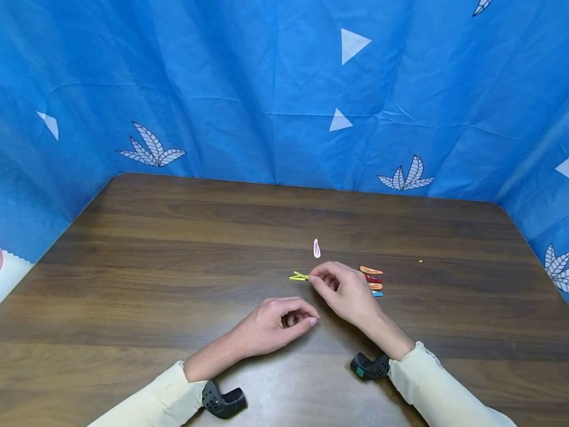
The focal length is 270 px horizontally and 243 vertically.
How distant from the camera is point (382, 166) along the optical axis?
63.0 cm

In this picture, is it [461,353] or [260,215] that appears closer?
[461,353]

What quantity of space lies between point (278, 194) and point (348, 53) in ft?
1.198

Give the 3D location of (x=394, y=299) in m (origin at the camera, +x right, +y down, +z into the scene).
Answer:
(0.202, 0.175, 0.480)

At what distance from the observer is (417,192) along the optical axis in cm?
67.6

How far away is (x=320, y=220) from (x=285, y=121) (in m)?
0.245

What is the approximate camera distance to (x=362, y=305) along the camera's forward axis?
40.0 centimetres

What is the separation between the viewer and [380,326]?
0.382 m

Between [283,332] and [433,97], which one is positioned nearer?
[283,332]

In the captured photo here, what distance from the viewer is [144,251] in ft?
1.834

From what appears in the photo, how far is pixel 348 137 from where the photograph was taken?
582 millimetres

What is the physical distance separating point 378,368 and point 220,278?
307mm

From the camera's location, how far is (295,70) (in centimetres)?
46.8

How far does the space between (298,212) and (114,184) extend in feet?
1.435

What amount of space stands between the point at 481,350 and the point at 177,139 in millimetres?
743

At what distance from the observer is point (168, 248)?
22.15 inches

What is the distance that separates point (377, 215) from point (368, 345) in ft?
1.059

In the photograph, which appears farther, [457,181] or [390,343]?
[457,181]

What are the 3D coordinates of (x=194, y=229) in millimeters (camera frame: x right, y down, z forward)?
(-184, 38, 595)

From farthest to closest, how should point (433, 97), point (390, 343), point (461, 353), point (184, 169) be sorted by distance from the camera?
1. point (184, 169)
2. point (433, 97)
3. point (461, 353)
4. point (390, 343)

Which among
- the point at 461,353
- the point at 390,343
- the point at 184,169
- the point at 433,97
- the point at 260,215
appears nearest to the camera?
the point at 390,343

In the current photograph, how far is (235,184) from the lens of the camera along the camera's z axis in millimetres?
718

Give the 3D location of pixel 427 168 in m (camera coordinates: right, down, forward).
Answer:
(0.341, -0.120, 0.613)
